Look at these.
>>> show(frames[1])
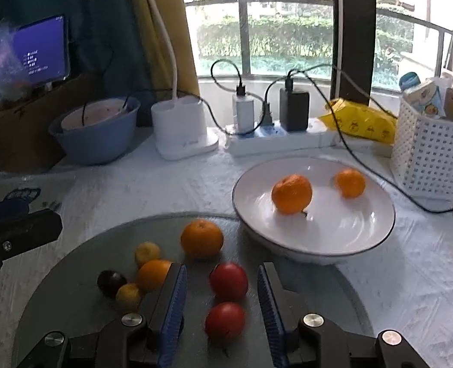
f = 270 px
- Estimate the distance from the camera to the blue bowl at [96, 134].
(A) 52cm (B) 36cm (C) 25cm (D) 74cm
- B
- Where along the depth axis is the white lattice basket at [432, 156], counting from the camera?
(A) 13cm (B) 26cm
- B
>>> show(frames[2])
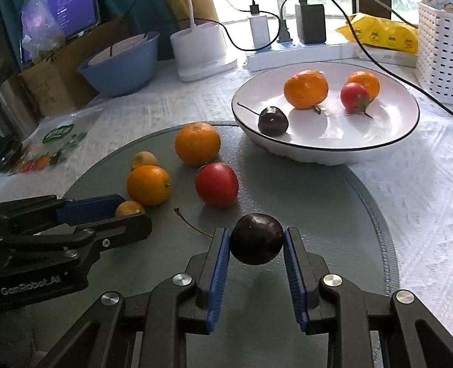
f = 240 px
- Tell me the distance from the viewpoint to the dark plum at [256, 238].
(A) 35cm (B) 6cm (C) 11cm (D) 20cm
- C
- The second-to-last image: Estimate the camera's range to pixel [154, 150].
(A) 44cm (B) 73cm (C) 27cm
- A
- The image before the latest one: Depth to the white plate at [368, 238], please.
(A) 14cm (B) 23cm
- B
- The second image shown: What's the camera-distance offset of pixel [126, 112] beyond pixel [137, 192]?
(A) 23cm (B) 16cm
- B
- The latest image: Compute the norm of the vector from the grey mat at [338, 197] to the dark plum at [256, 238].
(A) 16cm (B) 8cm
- B
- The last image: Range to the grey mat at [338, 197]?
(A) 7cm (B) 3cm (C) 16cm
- C
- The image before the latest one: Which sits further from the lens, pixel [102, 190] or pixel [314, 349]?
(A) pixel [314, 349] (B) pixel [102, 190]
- B
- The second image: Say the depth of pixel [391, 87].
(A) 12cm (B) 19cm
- B
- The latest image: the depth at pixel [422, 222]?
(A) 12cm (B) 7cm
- A
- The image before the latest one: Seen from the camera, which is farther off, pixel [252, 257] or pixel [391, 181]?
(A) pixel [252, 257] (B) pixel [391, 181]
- B
